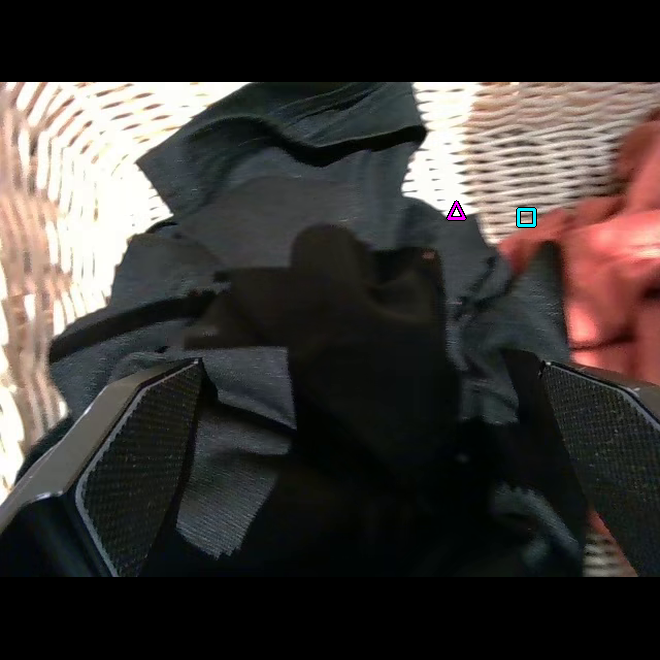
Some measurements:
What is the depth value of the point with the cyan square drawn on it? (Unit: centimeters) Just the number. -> 18
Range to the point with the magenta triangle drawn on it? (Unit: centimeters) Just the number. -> 18
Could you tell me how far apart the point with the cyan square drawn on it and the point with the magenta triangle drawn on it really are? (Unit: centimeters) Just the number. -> 3
